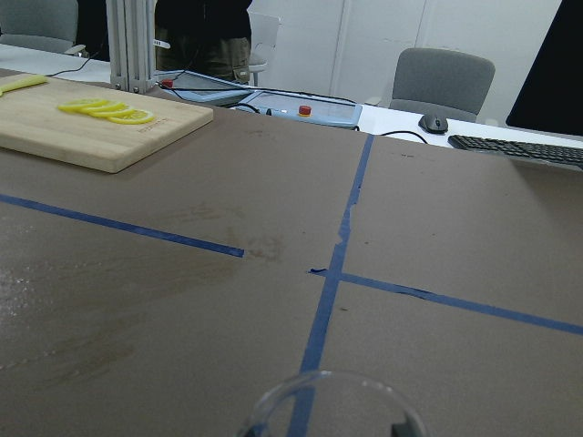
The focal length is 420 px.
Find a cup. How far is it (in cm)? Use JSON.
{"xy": [319, 402], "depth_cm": 21.7}
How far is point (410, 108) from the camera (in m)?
2.025
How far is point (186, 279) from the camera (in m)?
0.293
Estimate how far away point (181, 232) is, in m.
0.346
